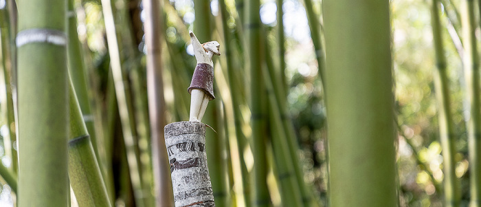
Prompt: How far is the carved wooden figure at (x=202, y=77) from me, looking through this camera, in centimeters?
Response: About 148.1 centimeters

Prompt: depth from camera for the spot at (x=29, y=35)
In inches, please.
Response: About 53.4 inches

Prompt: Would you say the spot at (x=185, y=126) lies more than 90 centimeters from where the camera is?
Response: Yes

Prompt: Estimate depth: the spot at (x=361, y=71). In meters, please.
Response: About 1.307 meters

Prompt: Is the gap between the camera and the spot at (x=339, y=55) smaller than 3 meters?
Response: Yes

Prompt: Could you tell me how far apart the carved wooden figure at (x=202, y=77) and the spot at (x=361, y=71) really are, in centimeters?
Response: About 32.6 centimeters

